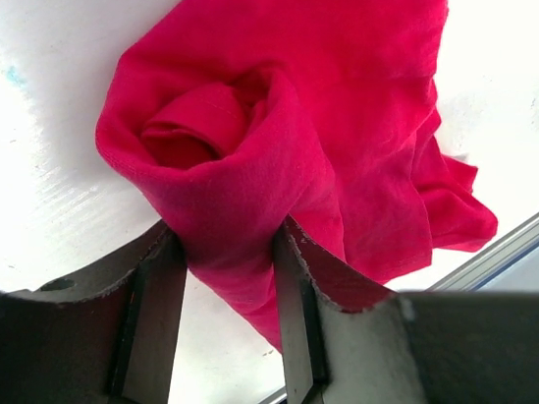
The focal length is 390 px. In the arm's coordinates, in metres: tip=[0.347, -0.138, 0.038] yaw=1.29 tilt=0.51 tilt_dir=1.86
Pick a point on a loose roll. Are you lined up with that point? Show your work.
Loose roll: at (219, 129)
Where the gripper would land: (231, 216)
Error right in the picture ~ -0.002 m
Error up in the picture ~ 0.037 m
Picture right, in the arm's axes = (cos(yaw), sin(yaw)) = (cos(1.29), sin(1.29)) = (0.277, 0.961)
Picture up, in the arm's axes = (-sin(yaw), cos(yaw)) = (-0.961, 0.277)
Move = error right * picture right + error up * picture up = -0.002 * (0.277, 0.961) + 0.037 * (-0.961, 0.277) = (-0.036, 0.008) m
Goal = tip + move = (0.347, -0.138) + (-0.036, 0.008) = (0.311, -0.130) m
Length of the move = sqrt((-0.036)**2 + 0.008**2) = 0.037 m
Lined up (within 0.02 m)? 0.037 >= 0.02, so no
